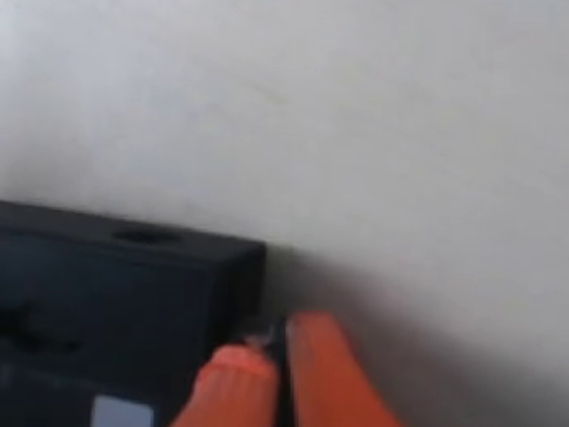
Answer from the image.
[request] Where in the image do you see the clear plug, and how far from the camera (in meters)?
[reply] not visible
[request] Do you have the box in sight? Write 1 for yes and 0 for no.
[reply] 1
